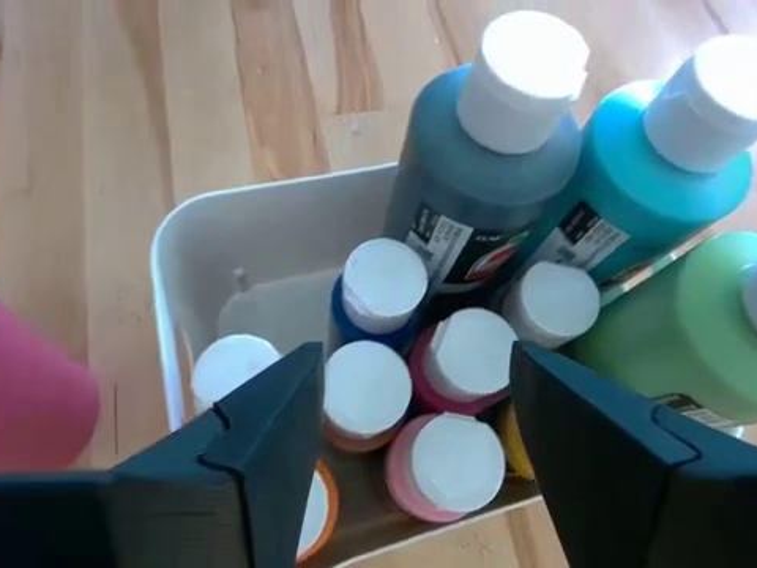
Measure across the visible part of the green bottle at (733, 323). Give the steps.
Physical size ≈ 4.9 cm
Edges: (722, 235), (746, 423)
Size in the image = √((746 - 722)² + (423 - 235)²) = 190 px
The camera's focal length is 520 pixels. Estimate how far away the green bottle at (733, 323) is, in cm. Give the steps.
Distance = focal length × physical size / size in the image = 520 × 4.9 / 190 = 13.4 cm
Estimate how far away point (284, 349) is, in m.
0.25
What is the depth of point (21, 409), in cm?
16.7
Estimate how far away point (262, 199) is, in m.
0.20
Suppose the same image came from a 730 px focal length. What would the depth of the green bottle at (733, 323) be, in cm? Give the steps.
Distance = focal length × physical size / size in the image = 730 × 4.9 / 190 = 18.8 cm
